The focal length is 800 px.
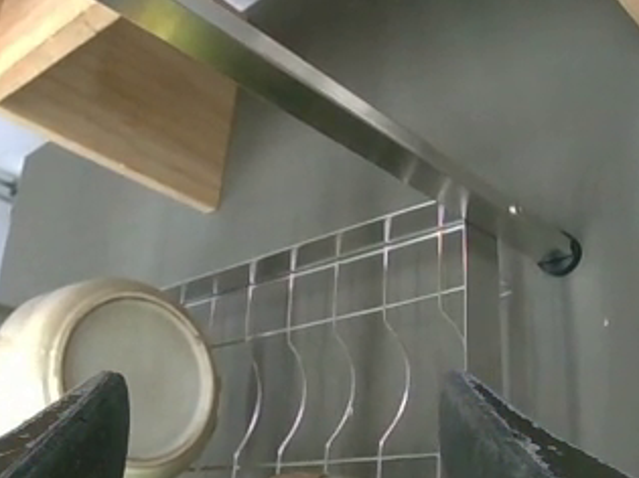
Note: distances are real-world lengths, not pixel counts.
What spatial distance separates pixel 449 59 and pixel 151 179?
0.25m

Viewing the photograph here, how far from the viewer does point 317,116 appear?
0.30 m

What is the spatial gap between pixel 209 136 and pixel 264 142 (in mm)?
54

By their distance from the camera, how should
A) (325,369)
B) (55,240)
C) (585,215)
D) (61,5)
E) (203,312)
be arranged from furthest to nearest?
(55,240)
(203,312)
(325,369)
(61,5)
(585,215)

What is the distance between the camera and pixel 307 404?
0.52 metres

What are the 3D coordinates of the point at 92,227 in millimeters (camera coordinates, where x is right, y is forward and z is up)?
(-238, 827, 11)

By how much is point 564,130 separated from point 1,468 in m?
0.41

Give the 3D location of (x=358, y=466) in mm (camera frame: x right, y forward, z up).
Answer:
(23, 470, -137)

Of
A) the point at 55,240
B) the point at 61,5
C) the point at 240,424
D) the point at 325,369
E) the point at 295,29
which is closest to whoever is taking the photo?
the point at 61,5

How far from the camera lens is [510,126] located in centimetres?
48.3

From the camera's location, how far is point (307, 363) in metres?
0.53

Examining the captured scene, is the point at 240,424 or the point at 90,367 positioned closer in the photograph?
the point at 90,367

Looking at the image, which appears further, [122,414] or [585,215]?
[585,215]

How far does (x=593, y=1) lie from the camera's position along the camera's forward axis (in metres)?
0.47

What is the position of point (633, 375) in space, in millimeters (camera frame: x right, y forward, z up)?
(149, 376, -65)

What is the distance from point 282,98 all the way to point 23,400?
247 mm

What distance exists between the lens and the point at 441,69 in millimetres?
542

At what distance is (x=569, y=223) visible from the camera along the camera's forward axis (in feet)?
1.41

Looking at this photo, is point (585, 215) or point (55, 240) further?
point (55, 240)

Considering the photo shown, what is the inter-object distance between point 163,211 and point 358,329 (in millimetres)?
292

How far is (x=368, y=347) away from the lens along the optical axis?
49.6cm

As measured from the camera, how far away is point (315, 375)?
20.47 inches

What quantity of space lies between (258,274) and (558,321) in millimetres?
221
